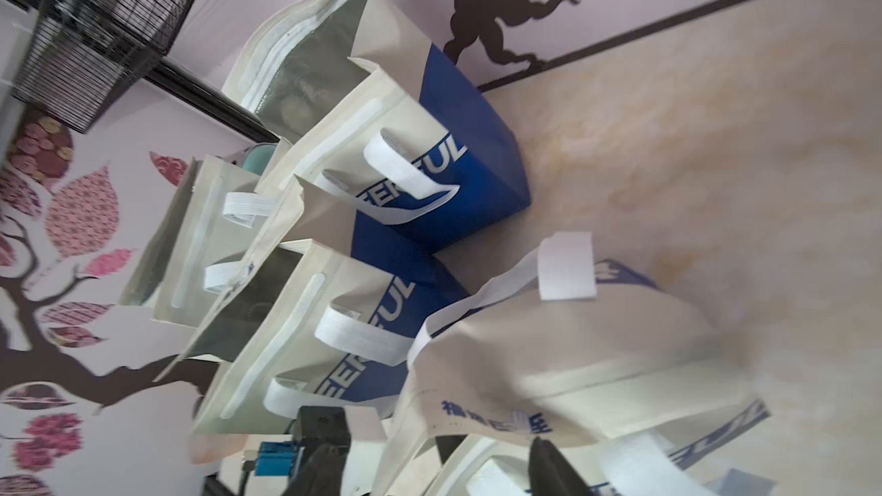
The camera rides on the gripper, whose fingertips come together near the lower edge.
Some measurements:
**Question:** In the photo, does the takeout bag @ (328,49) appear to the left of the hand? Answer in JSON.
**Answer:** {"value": true}

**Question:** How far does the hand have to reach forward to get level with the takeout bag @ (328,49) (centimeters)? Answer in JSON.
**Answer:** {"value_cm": 31.6}

